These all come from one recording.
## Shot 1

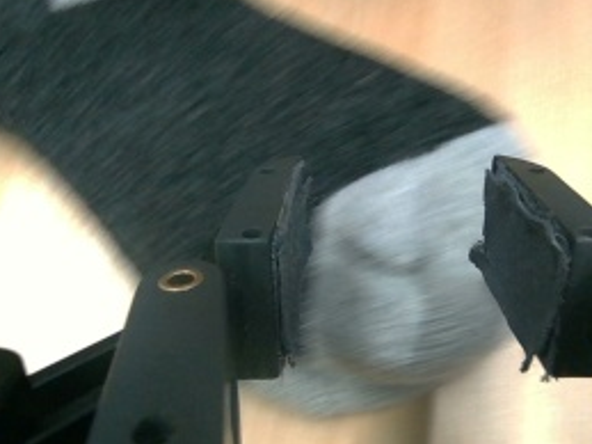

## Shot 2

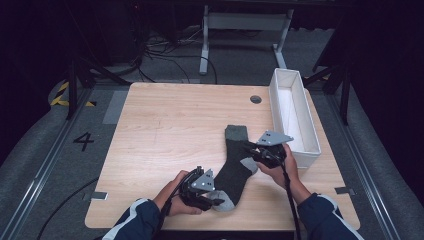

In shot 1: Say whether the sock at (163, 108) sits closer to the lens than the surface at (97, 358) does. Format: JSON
{"estimate": false}
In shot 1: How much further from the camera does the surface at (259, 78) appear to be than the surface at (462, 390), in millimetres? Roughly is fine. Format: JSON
{"estimate_mm": 46}
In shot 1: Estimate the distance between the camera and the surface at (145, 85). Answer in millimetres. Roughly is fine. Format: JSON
{"estimate_mm": 177}
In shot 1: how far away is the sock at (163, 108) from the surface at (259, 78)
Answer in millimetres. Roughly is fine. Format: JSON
{"estimate_mm": 33}
